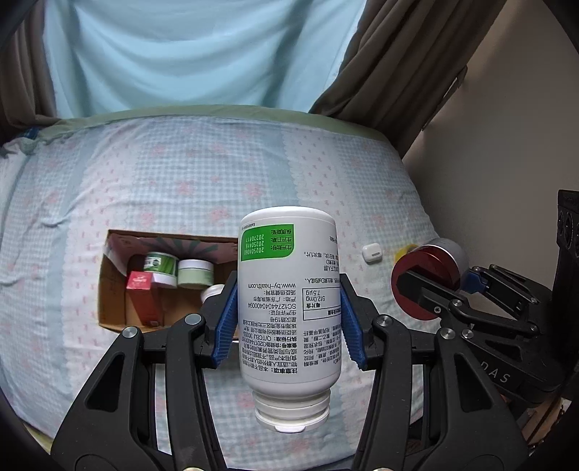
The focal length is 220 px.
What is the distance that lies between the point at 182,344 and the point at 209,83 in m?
0.966

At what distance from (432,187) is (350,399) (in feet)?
2.876

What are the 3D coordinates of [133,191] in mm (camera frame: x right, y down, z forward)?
(-379, -76, 447)

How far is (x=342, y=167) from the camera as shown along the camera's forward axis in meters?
0.671

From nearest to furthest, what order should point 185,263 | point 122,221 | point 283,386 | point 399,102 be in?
point 283,386, point 185,263, point 122,221, point 399,102

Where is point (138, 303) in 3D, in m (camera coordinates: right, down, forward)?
(-0.247, 0.132, 0.290)

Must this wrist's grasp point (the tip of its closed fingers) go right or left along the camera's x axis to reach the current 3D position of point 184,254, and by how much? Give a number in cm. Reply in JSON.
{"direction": "left", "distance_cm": 20.6}

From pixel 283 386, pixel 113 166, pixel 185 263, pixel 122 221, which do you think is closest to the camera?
pixel 283 386

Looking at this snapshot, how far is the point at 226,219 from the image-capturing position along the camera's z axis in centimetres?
49.0

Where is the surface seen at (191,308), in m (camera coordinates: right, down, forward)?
(-0.189, 0.167, 0.383)

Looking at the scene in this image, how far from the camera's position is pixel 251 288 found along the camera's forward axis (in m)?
0.086

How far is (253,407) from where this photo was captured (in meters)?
0.318

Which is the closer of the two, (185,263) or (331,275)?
(331,275)

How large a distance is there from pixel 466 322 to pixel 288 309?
100 millimetres

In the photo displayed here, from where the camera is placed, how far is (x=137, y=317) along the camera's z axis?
1.097ft

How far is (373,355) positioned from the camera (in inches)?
2.48

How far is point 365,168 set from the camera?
704 mm

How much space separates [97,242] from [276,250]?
51.2 centimetres

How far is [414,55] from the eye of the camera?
0.534 meters

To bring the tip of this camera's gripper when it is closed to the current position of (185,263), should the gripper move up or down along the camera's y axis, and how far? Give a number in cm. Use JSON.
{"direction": "down", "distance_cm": 3.9}

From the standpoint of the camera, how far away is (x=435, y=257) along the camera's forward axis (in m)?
0.130

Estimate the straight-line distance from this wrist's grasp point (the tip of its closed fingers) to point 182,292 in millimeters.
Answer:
350

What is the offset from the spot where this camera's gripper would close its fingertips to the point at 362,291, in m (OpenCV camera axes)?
(0.178, 0.132, 0.376)

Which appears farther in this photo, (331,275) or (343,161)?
(343,161)

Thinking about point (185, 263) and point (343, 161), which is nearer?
point (185, 263)

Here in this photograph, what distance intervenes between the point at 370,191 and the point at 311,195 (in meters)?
0.210

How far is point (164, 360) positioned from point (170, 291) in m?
0.382
